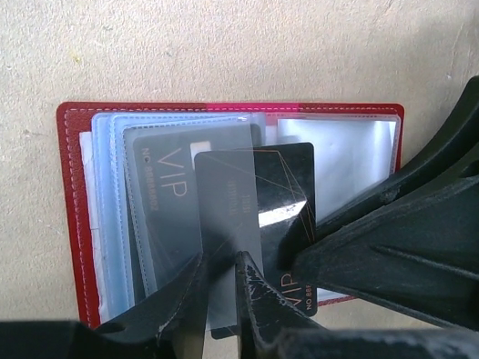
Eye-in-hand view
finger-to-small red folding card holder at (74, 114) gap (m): 0.080
